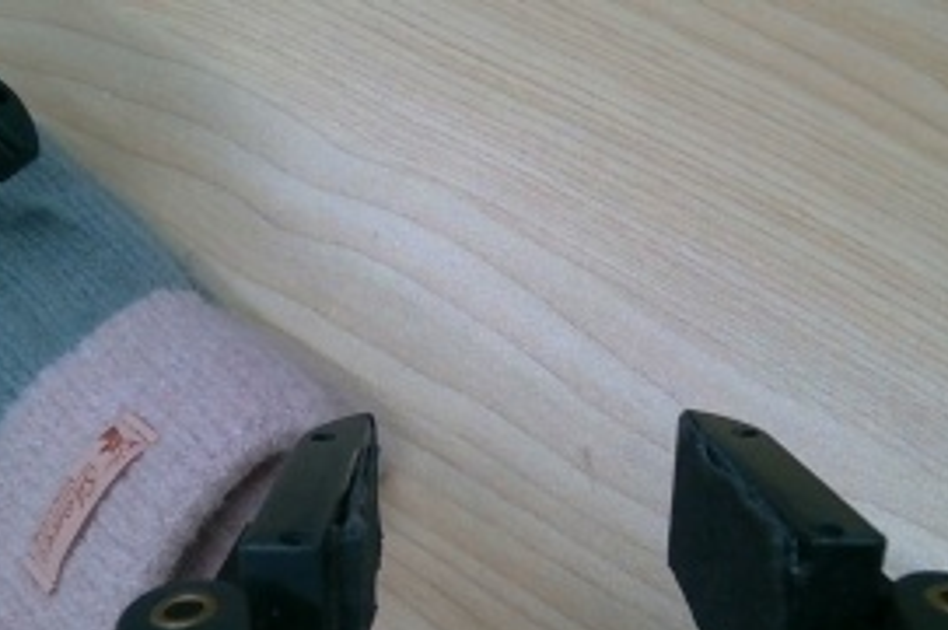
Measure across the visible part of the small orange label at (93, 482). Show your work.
Real span ≈ 3.2 cm
Edge pixels: (33, 574), (138, 417)
Apparent span = √((138 − 33)² + (574 − 417)²) = 189 px
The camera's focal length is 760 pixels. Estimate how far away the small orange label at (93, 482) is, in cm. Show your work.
Depth = focal length × real span / apparent span = 760 × 3.2 / 189 = 12.9 cm
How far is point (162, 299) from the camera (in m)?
0.153
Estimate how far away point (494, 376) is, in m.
0.172
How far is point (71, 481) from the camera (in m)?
0.132
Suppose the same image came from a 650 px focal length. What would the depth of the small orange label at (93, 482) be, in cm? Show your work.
Depth = focal length × real span / apparent span = 650 × 3.2 / 189 = 11.0 cm
